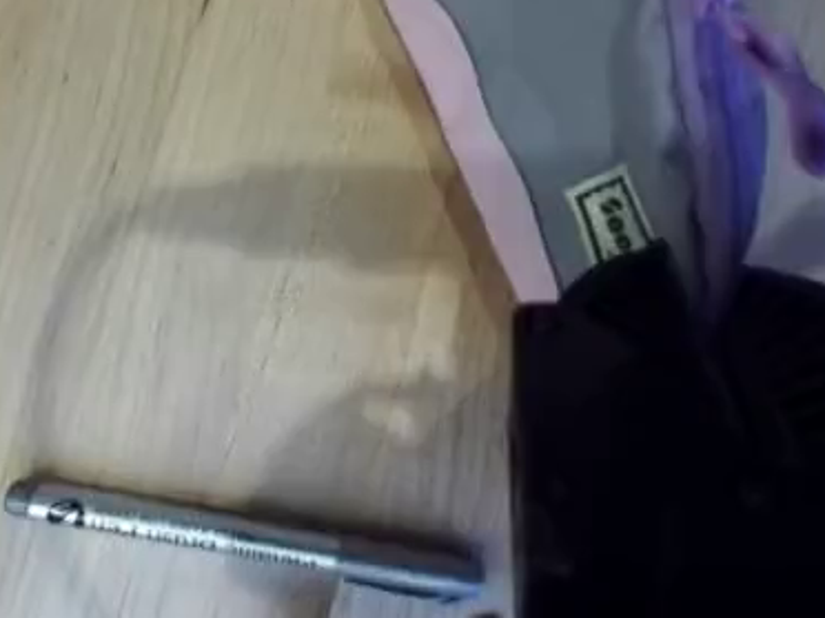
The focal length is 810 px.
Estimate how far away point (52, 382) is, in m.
0.246
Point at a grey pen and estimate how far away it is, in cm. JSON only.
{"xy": [393, 565], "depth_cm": 24.2}
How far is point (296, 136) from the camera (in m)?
0.260
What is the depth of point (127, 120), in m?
0.256
